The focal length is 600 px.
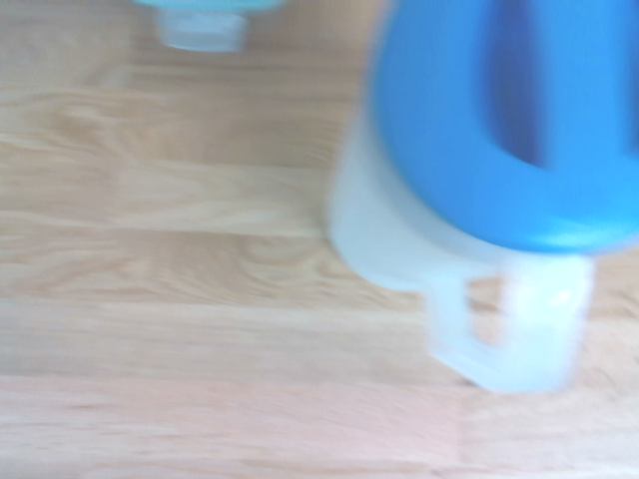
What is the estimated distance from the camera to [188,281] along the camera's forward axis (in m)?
0.421

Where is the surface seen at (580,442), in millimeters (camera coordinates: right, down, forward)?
(182, 146, 428)

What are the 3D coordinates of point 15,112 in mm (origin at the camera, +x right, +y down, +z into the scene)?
(-214, -86, 429)

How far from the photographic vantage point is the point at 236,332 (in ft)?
1.373

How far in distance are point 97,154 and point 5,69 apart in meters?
0.089

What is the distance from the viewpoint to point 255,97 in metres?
0.444

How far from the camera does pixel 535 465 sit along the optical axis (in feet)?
1.389

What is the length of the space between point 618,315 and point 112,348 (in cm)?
35.8

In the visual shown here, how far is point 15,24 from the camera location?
43.7 centimetres

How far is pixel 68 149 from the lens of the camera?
1.404 ft

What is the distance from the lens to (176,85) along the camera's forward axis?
44.1 cm

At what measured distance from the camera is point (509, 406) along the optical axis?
427mm

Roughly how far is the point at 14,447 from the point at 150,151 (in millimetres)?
216

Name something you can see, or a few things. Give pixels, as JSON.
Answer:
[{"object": "pitcher", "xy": [504, 130]}]

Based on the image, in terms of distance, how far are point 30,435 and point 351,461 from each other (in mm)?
213
